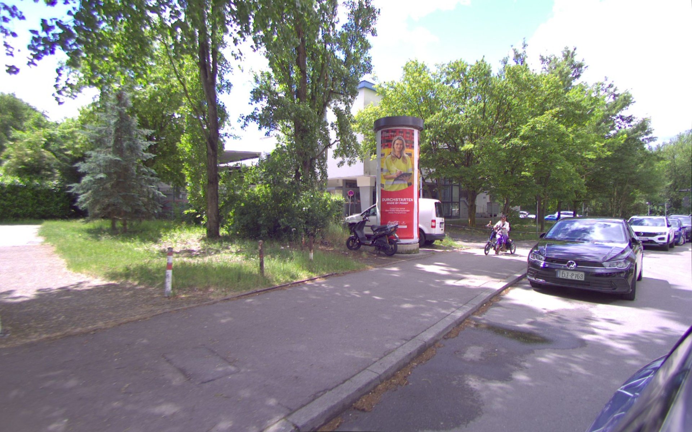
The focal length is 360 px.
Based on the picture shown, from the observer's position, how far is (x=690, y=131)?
6376 cm

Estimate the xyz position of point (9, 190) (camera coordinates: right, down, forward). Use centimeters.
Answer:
(-2117, -133, 2280)

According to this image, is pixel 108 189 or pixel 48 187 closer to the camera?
pixel 108 189

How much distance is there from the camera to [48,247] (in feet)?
35.4

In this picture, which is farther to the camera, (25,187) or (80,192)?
(25,187)

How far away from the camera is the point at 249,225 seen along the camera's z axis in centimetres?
1277

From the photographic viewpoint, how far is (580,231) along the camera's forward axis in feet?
27.4

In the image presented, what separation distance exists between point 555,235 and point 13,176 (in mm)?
29900

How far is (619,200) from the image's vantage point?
91.1 ft

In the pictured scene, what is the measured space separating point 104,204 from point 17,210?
51.2 feet

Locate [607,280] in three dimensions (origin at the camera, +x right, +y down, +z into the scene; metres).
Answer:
(4.56, 1.13, 6.14)

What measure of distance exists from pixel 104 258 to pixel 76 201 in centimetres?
687

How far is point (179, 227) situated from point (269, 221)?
520cm

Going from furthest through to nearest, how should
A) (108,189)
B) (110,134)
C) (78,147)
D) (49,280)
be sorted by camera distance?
(78,147) → (110,134) → (108,189) → (49,280)

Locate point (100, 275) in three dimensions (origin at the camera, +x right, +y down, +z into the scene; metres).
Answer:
(-4.49, 1.15, 6.67)

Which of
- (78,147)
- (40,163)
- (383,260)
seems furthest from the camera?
(40,163)

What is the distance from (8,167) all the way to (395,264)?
91.7 feet

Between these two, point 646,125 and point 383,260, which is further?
point 646,125

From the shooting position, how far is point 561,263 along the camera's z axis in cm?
654

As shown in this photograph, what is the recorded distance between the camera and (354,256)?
9840mm

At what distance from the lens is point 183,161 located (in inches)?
501

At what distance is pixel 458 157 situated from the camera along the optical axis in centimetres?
2436

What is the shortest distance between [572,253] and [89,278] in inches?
344
